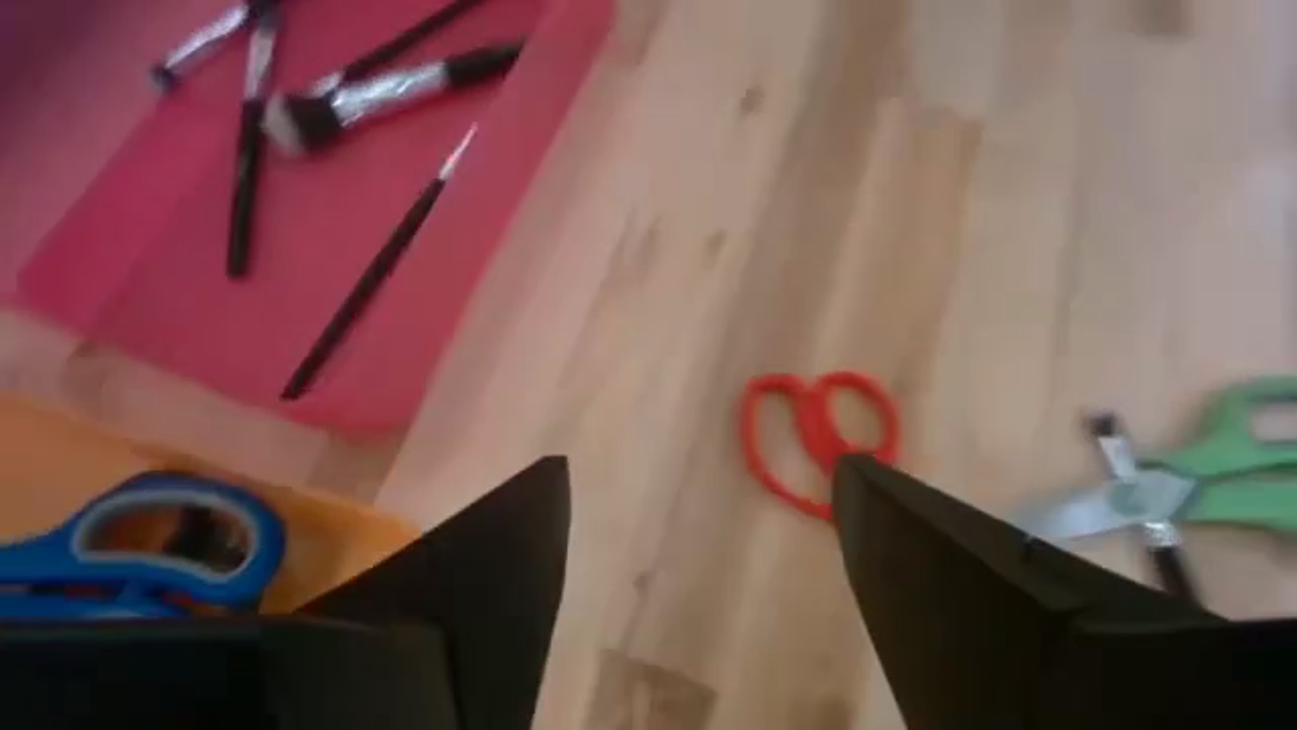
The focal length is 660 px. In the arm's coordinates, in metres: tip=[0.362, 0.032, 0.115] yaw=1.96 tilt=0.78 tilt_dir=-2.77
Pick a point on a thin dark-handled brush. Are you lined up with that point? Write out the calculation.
Thin dark-handled brush: at (386, 262)
Where the gripper would land if lowered vertically: (681, 580)
Offset right in the picture ≈ -0.115 m
Offset up in the picture ≈ 0.121 m
Picture right, in the arm's axes = (cos(yaw), sin(yaw)) = (cos(1.96), sin(1.96)) = (-0.379, 0.925)
Picture up, in the arm's axes = (-sin(yaw), cos(yaw)) = (-0.925, -0.379)
Move = offset right × picture right + offset up × picture up = -0.115 × (-0.379, 0.925) + 0.121 × (-0.925, -0.379) = (-0.068, -0.152) m
Target = tip + move = (0.362, 0.032) + (-0.068, -0.152) = (0.294, -0.120) m
Distance to move = √((-0.068)² + (-0.152)²) = 0.167 m
Lined up (within 0.02 m)? 0.167 ≥ 0.02, so no
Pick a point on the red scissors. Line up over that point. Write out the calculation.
Red scissors: at (825, 445)
Where the gripper would land if lowered vertically: (681, 580)
Offset right in the picture ≈ 0.053 m
Offset up in the picture ≈ 0.047 m
Picture right, in the arm's axes = (cos(yaw), sin(yaw)) = (cos(1.96), sin(1.96)) = (-0.379, 0.925)
Picture up, in the arm's axes = (-sin(yaw), cos(yaw)) = (-0.925, -0.379)
Move = offset right × picture right + offset up × picture up = 0.053 × (-0.379, 0.925) + 0.047 × (-0.925, -0.379) = (-0.064, 0.031) m
Target = tip + move = (0.362, 0.032) + (-0.064, 0.031) = (0.298, 0.063) m
Distance to move = √((-0.064)² + 0.031²) = 0.071 m
Lined up before the move (within 0.02 m)? 0.071 ≥ 0.02, so no
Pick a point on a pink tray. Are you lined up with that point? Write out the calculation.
Pink tray: at (124, 274)
Where the gripper would land if lowered vertically: (681, 580)
Offset right in the picture ≈ -0.214 m
Offset up in the picture ≈ 0.113 m
Picture right, in the arm's axes = (cos(yaw), sin(yaw)) = (cos(1.96), sin(1.96)) = (-0.379, 0.925)
Picture up, in the arm's axes = (-sin(yaw), cos(yaw)) = (-0.925, -0.379)
Move = offset right × picture right + offset up × picture up = -0.214 × (-0.379, 0.925) + 0.113 × (-0.925, -0.379) = (-0.023, -0.241) m
Target = tip + move = (0.362, 0.032) + (-0.023, -0.241) = (0.339, -0.209) m
Distance to move = √((-0.023)² + (-0.241)²) = 0.242 m
Lined up (within 0.02 m)? 0.242 ≥ 0.02, so no
